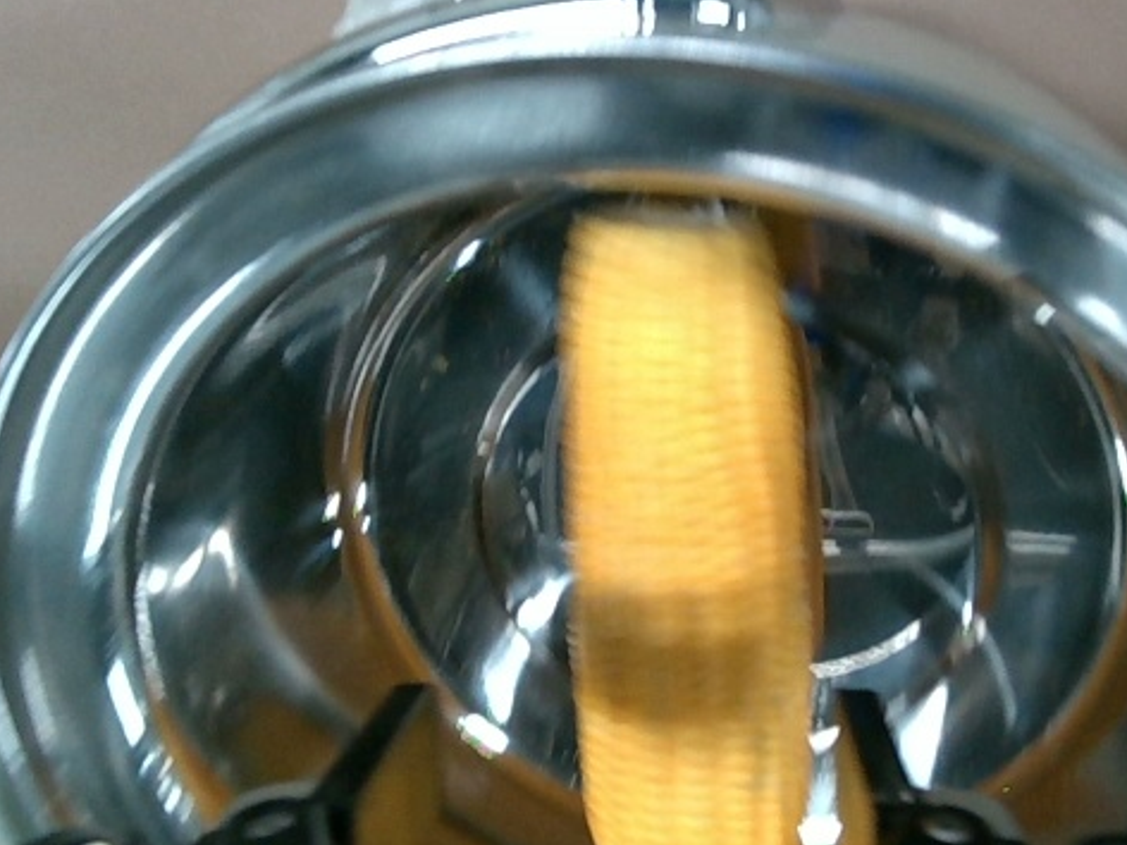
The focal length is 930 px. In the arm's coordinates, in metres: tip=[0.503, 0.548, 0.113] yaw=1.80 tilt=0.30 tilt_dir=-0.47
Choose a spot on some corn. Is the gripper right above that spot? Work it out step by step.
Corn: pixel (693, 540)
Spot straight below the gripper: (648, 715)
Error right in the image ≈ 0.008 m
Error up in the image ≈ 0.035 m
Image right, in the arm's axes = (cos(yaw), sin(yaw)) = (cos(1.80), sin(1.80)) = (-0.227, 0.974)
Image up, in the arm's axes = (-sin(yaw), cos(yaw)) = (-0.974, -0.227)
Move = error right × image right + error up × image up = 0.008 × (-0.227, 0.974) + 0.035 × (-0.974, -0.227) = (-0.036, 0.000) m
Target = tip + move = (0.503, 0.548) + (-0.036, 0.000) = (0.467, 0.548) m
Distance to move = √((-0.036)² + 0.000²) = 0.036 m
Lined up (within 0.02 m)? 0.036 ≥ 0.02, so no
